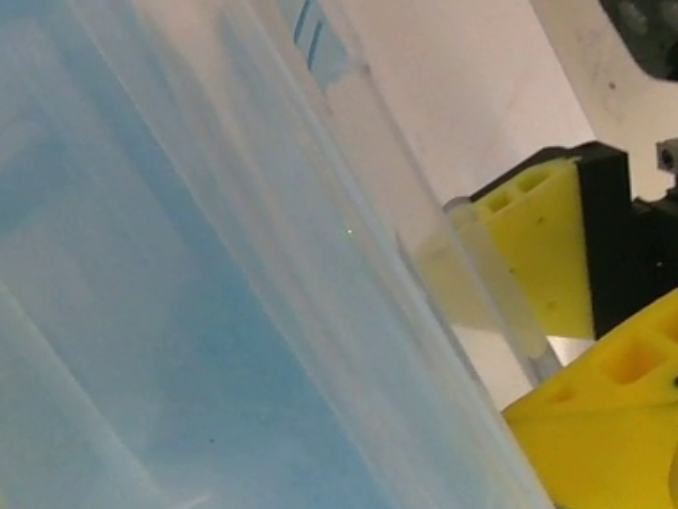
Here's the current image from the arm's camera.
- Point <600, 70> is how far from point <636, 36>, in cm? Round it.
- approx. 44 cm
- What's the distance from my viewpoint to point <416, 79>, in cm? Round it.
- approx. 40 cm
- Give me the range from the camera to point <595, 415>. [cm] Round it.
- approx. 13 cm
